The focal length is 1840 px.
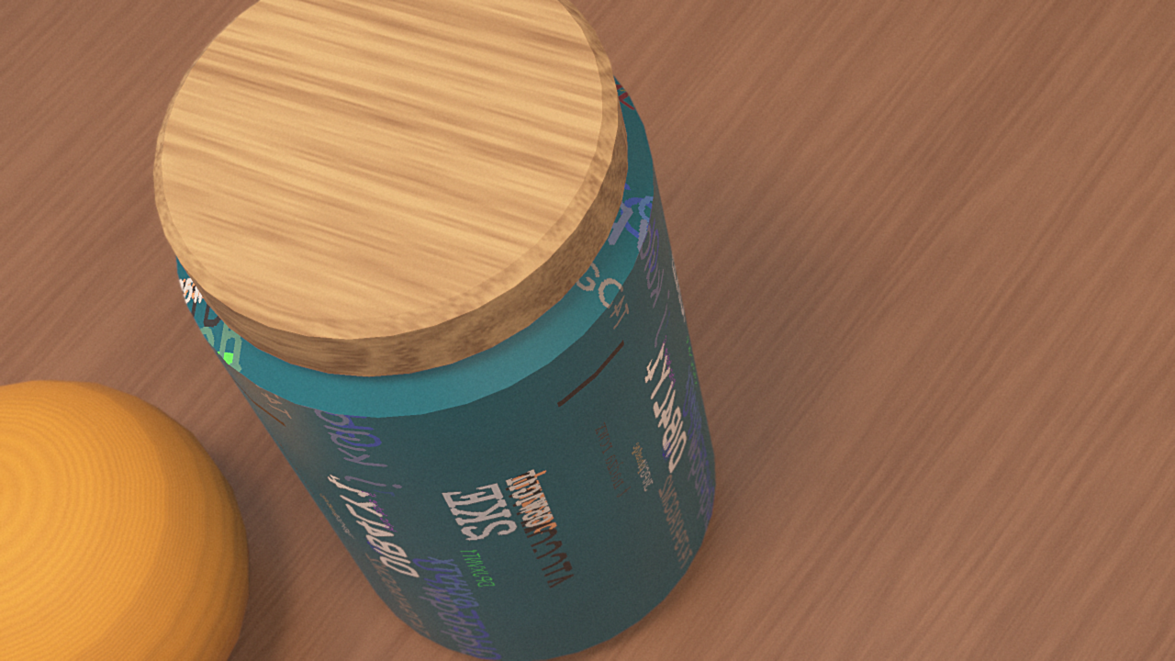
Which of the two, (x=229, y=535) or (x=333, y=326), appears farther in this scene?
(x=229, y=535)

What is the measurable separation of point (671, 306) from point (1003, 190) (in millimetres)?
128

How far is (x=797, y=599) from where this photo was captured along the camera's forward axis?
364 millimetres

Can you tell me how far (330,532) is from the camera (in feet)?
1.269

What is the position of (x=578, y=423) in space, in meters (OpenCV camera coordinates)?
(-0.001, 0.015, 0.288)

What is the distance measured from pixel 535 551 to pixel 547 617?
0.030m

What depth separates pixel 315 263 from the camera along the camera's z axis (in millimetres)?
260

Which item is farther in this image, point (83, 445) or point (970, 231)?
point (970, 231)

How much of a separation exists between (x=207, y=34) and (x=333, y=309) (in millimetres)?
226

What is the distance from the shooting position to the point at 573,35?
274mm

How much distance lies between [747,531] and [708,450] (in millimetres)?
24

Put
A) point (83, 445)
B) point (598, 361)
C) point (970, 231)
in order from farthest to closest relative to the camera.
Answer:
point (970, 231) → point (83, 445) → point (598, 361)

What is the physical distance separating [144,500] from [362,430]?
7.3cm

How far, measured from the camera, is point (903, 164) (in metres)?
0.411

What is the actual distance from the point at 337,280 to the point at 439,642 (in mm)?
124

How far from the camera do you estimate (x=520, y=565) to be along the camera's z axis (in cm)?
32.0

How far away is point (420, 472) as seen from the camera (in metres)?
0.285

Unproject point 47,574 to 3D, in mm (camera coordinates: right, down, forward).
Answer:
(-93, 42, 318)

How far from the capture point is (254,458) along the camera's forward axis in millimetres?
398

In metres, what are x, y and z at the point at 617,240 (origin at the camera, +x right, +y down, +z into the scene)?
(0.004, -0.014, 0.275)

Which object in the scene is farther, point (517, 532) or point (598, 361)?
point (517, 532)

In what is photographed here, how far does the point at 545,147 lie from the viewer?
10.40 inches

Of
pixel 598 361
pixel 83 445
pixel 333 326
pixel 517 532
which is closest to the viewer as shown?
pixel 333 326
